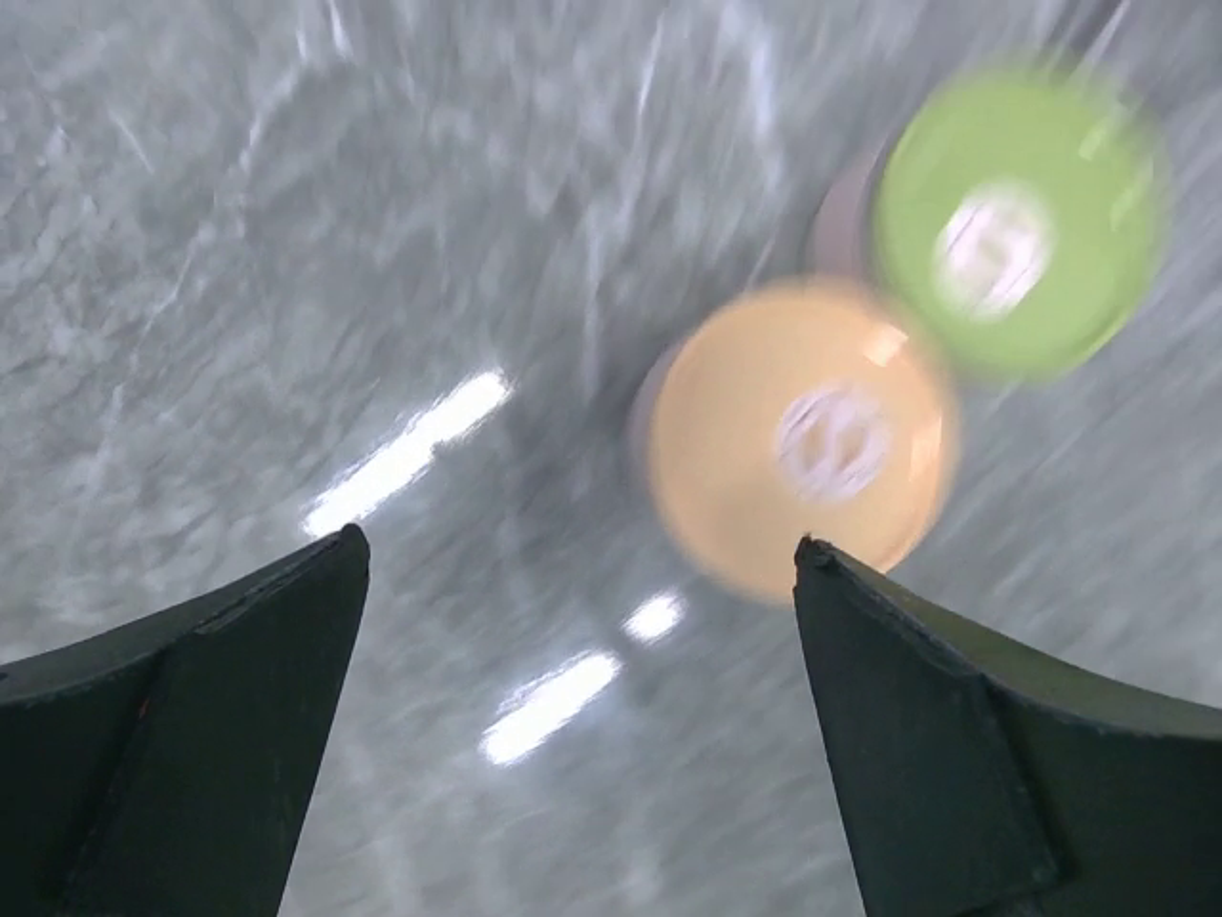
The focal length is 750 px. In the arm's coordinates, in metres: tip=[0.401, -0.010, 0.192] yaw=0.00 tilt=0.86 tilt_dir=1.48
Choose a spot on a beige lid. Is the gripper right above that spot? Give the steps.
Beige lid: pixel (804, 421)
Where the gripper would land: (556, 490)
Offset right in the image ≈ 0.089 m
Offset up in the image ≈ 0.030 m
Image right, in the arm's axes = (cos(yaw), sin(yaw)) = (cos(0.00), sin(0.00)) = (1.000, 0.000)
Image up, in the arm's axes = (-sin(yaw), cos(yaw)) = (0.000, 1.000)
Move = offset right × image right + offset up × image up = 0.089 × (1.000, 0.000) + 0.030 × (0.000, 1.000) = (0.089, 0.030) m
Target = tip + move = (0.401, -0.010) + (0.089, 0.030) = (0.490, 0.020) m
Distance to move = √(0.089² + 0.030²) = 0.094 m
Lined up (within 0.02 m)? 0.094 ≥ 0.02, so no
